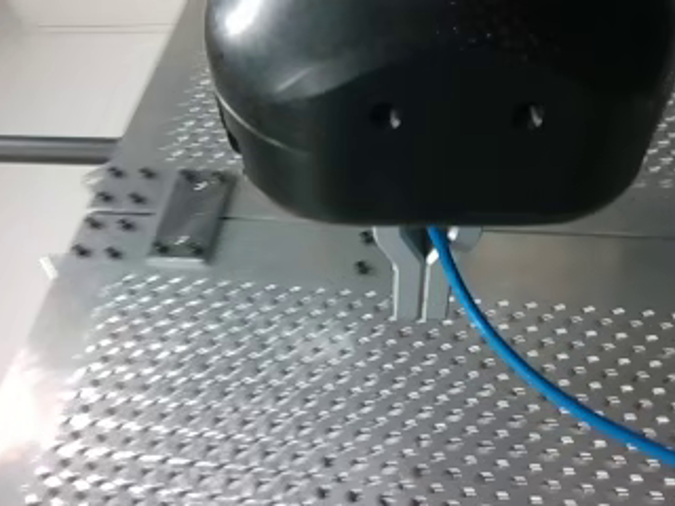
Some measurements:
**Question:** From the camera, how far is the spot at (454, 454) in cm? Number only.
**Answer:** 40.5

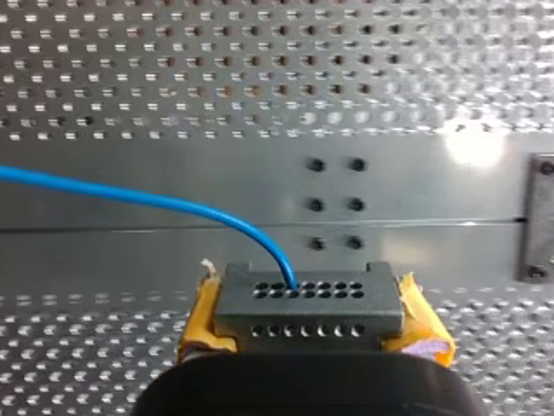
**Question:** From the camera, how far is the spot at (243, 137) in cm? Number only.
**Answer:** 38.3

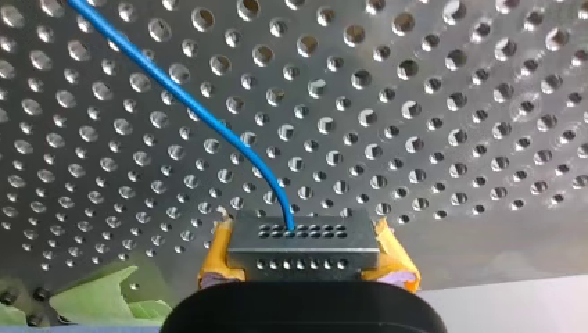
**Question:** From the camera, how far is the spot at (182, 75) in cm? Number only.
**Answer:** 19.3

